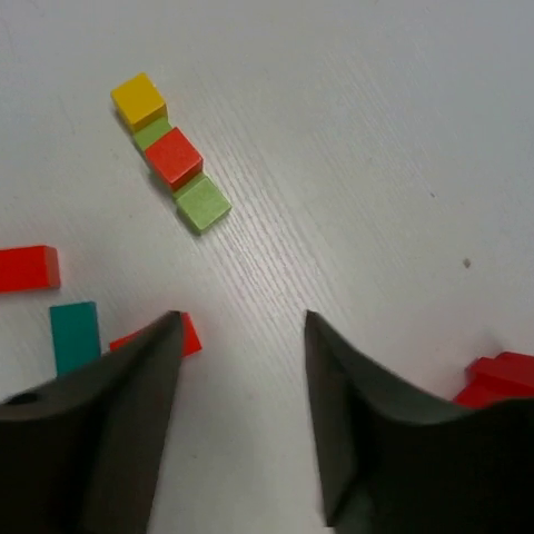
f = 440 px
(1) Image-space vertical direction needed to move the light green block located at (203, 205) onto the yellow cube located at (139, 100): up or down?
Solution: Up.
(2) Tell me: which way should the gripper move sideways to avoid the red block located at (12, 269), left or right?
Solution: Right.
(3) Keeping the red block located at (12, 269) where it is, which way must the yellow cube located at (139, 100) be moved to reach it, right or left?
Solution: Left.
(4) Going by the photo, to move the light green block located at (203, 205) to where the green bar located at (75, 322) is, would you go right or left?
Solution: Left.
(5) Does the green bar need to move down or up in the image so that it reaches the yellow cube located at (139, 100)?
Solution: Up.
